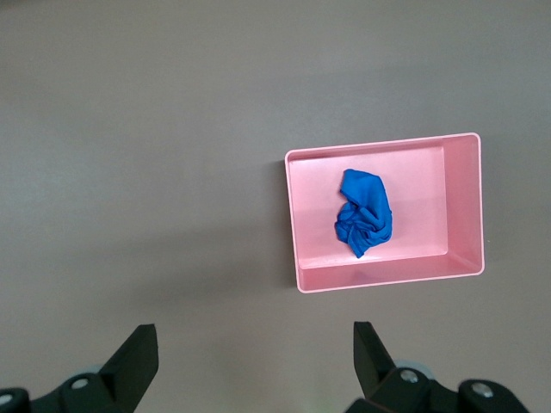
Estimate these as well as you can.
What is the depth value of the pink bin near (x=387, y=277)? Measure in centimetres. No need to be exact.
59 cm
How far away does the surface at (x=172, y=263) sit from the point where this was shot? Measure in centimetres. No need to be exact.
65 cm
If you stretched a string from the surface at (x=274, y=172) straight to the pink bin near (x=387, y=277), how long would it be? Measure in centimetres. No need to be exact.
28 cm
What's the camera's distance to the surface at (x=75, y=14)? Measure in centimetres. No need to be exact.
60 cm
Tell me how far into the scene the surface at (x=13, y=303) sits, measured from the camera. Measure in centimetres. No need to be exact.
66 cm
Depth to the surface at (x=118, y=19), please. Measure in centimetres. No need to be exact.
60 cm
